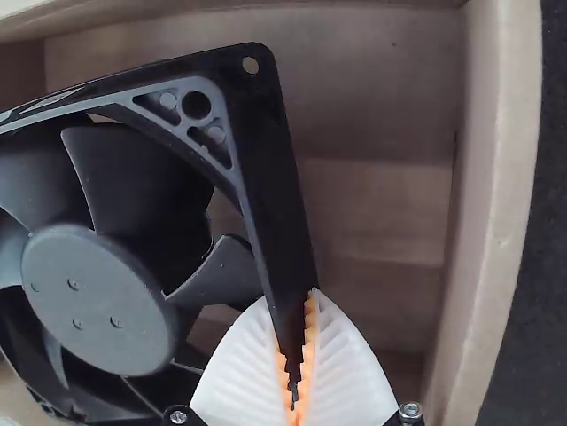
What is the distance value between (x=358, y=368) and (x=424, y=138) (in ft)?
0.246

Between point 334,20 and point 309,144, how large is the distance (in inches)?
1.67

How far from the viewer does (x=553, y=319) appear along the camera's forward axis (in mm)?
152

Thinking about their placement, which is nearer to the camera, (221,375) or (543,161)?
(221,375)

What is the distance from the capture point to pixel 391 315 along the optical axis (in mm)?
174

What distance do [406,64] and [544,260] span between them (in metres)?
0.081

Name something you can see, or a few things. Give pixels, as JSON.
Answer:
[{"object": "black cooling fan", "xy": [134, 267]}]

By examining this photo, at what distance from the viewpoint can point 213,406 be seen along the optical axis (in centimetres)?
10.4

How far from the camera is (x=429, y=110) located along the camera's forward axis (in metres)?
0.143

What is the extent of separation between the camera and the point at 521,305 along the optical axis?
0.155m

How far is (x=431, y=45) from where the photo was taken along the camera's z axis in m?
0.134

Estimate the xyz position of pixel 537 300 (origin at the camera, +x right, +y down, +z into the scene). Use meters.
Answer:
(0.088, 0.028, 0.152)

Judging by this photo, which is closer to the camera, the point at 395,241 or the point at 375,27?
the point at 375,27

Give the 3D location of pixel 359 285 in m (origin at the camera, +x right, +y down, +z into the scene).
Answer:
(0.025, 0.022, 0.173)

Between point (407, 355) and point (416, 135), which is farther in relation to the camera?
point (407, 355)

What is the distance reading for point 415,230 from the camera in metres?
0.159

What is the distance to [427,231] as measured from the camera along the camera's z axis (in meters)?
0.158
